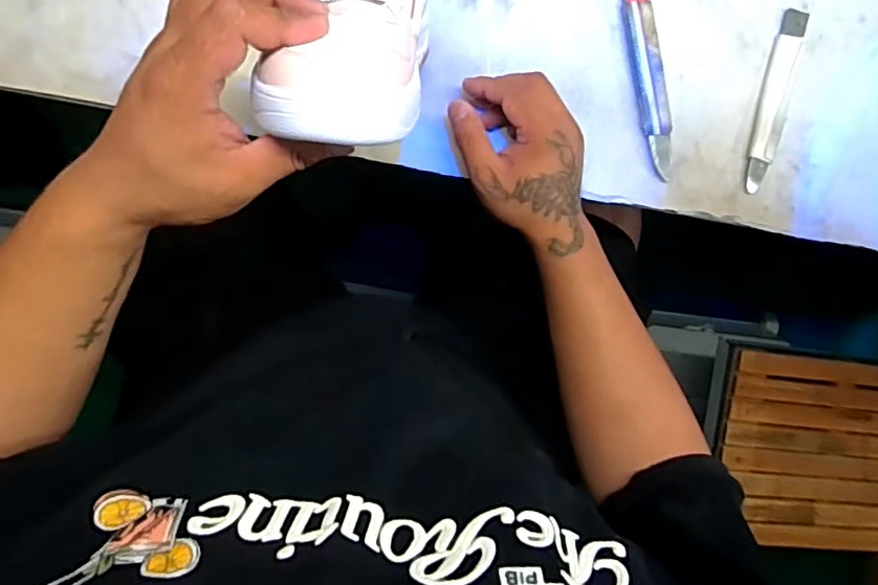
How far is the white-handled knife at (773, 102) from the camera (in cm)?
56.5
